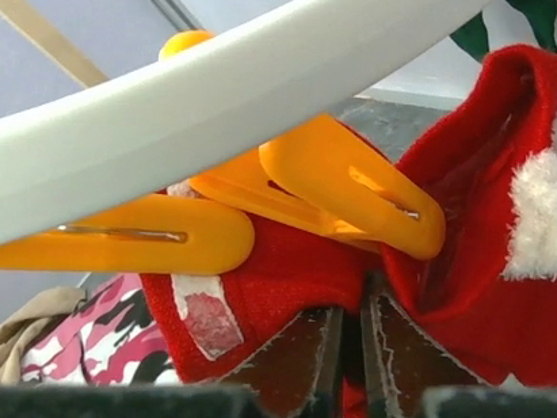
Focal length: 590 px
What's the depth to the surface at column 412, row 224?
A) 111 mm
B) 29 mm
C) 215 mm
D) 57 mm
A
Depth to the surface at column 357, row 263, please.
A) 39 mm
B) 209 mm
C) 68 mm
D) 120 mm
D
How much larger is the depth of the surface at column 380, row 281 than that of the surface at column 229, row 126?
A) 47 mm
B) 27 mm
A
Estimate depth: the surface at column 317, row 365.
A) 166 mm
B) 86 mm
B
